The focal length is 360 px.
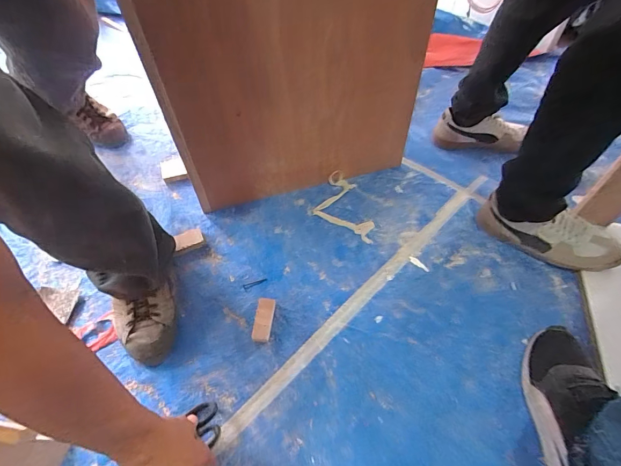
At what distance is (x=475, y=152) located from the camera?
0.894 metres

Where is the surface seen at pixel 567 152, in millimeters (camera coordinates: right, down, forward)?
(421, -132, 565)

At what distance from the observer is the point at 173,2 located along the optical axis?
0.493 metres

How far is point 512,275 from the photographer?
0.678m

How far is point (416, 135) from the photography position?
980 millimetres

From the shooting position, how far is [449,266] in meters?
0.708

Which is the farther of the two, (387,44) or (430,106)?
(430,106)

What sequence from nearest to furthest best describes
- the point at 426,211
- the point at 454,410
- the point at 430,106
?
the point at 454,410
the point at 426,211
the point at 430,106

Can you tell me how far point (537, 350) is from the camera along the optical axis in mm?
581

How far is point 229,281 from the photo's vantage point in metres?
0.707

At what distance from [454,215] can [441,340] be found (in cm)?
30.9

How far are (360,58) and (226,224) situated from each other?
0.434 meters

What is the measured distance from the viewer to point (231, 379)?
59.4cm

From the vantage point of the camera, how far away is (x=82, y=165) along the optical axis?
398mm

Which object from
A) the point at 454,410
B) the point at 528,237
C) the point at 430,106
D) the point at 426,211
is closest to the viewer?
the point at 454,410

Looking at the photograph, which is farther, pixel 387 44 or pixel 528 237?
pixel 528 237

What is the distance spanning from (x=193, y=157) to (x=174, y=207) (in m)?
0.179

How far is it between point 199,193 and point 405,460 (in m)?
0.609

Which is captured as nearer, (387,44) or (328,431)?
(328,431)

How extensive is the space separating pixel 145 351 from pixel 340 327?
1.080 feet

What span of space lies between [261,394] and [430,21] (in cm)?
70.2

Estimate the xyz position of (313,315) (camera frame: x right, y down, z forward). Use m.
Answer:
(0.006, 0.151, 0.657)

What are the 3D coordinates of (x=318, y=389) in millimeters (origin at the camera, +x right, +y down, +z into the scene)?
(13, 252, 580)
